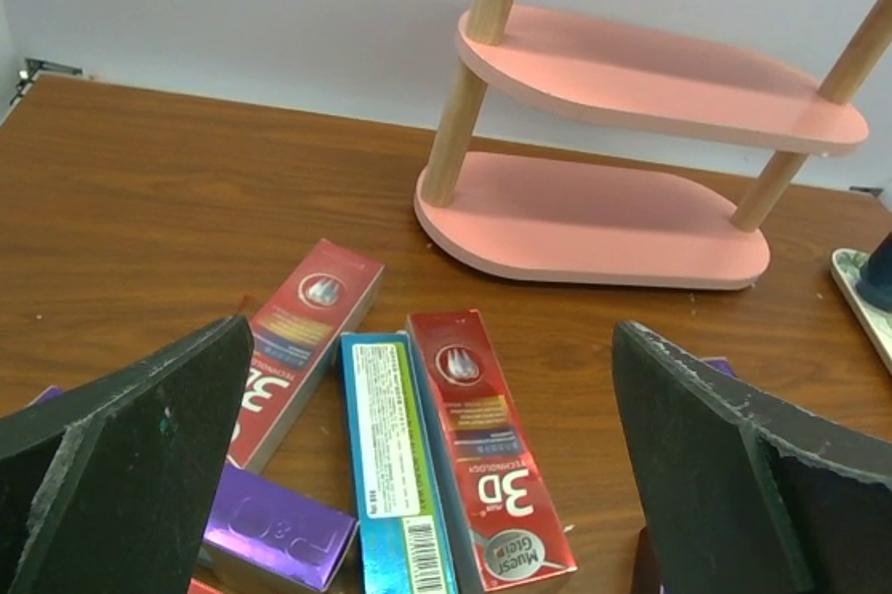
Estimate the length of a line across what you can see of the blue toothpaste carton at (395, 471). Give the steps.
Real size ≈ 4.6 cm
Endpoints: (355, 475), (433, 468)
Size in the image = sqrt((433 - 355)^2 + (475 - 468)^2) = 78 px
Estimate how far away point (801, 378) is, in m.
0.578
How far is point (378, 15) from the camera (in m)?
0.680
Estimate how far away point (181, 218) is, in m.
0.530
